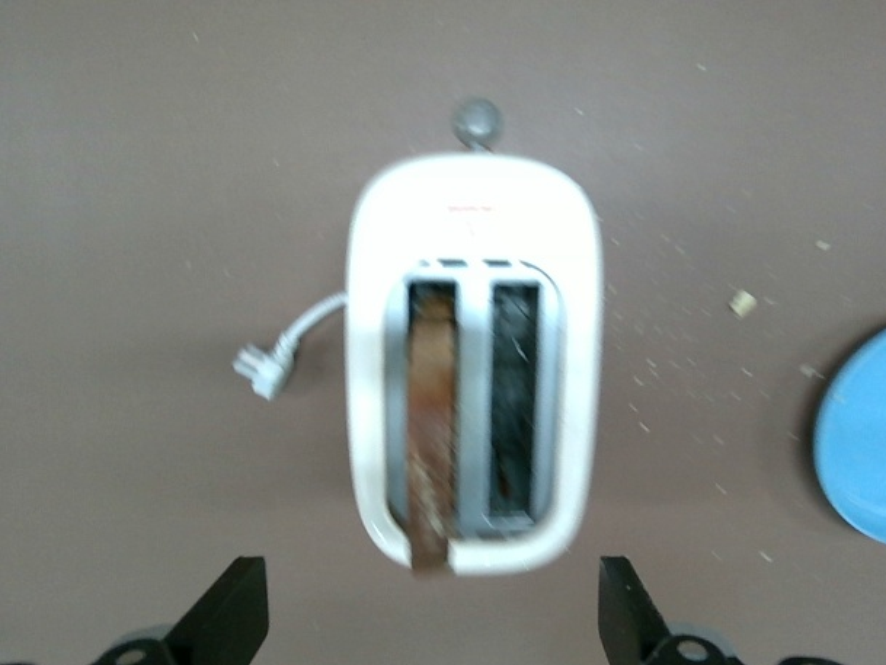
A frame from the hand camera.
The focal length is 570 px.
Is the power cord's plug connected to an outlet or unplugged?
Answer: It is unplugged, with the plug lying loose on the table.
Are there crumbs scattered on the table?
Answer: Yes, small pale crumbs are scattered across the brown surface.
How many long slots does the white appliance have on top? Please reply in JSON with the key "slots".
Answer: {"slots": 2}
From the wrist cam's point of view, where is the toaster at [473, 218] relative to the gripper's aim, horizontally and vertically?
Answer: right by 1.2 cm / up by 11.7 cm
